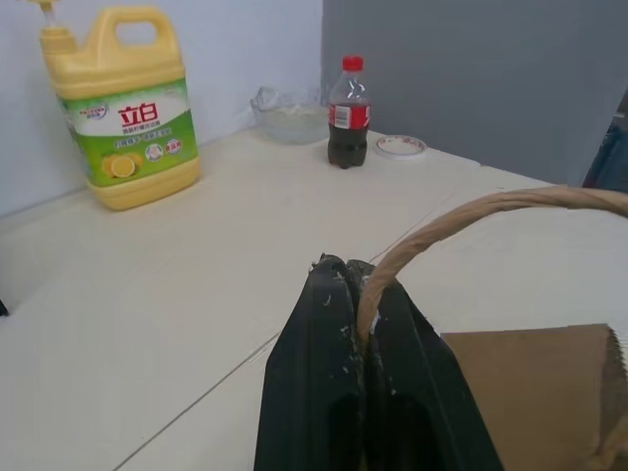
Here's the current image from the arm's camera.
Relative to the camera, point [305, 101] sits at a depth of 0.74 m.
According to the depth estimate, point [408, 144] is 0.66 m from the camera.
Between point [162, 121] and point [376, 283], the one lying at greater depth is point [162, 121].
